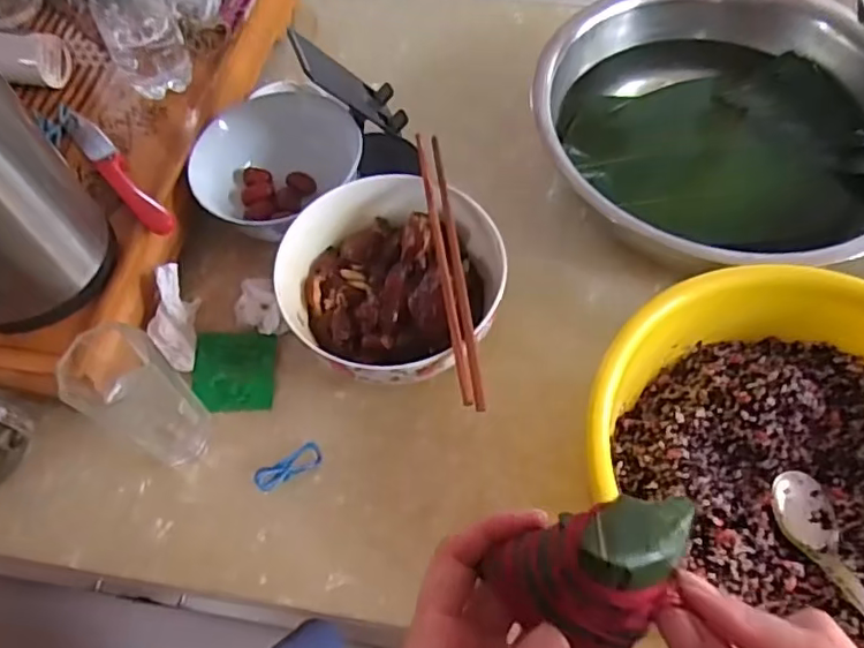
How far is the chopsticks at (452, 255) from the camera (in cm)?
49.1
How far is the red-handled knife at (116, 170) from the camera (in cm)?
56.8
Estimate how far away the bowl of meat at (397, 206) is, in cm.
53.6
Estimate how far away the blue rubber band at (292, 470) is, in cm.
50.5
